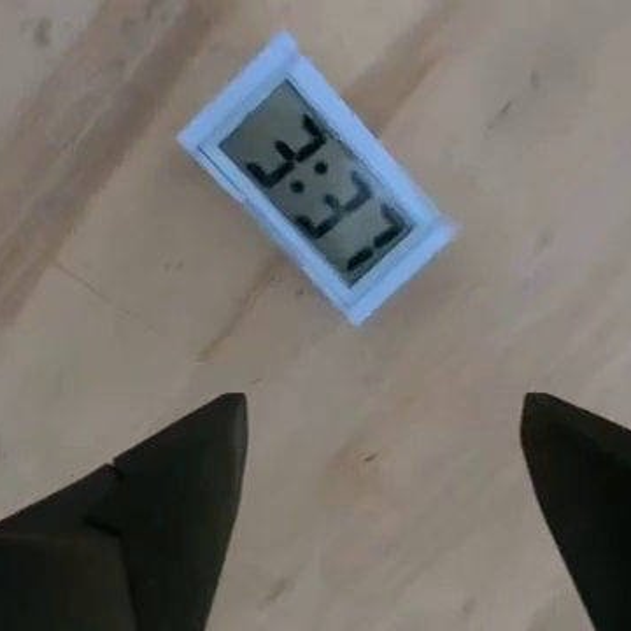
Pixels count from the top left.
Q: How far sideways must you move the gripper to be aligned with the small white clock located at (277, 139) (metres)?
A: 0.023 metres to the left
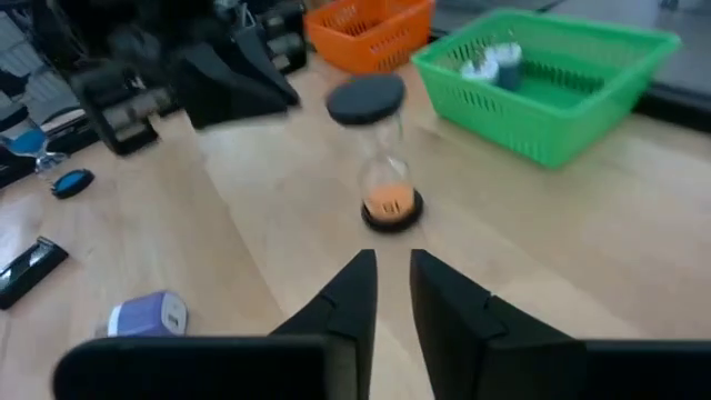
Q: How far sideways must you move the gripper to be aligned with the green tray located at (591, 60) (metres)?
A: 0.181 metres to the right
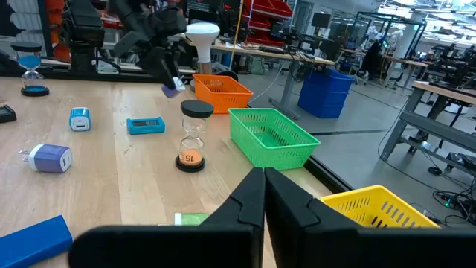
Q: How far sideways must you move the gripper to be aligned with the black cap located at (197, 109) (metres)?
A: 0.069 metres to the left
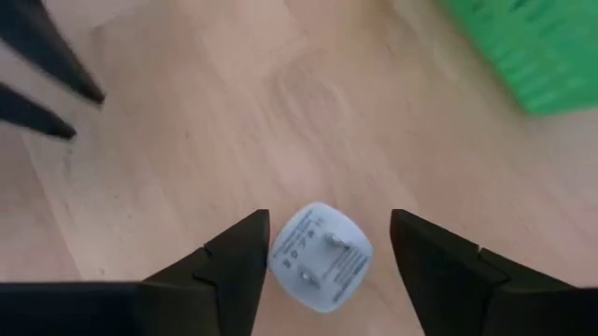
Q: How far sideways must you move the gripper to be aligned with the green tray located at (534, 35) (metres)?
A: 0.078 metres to the right
